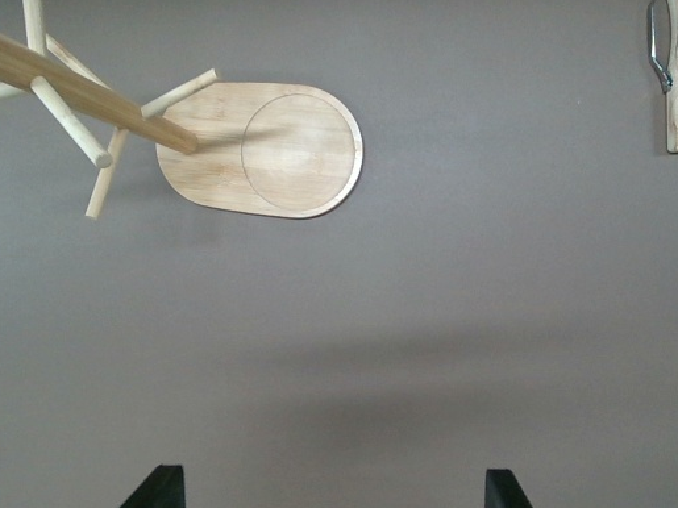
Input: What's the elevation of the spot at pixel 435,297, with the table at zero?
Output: 0.0 inches
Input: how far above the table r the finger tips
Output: 15.2 inches
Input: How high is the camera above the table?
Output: 21.4 inches
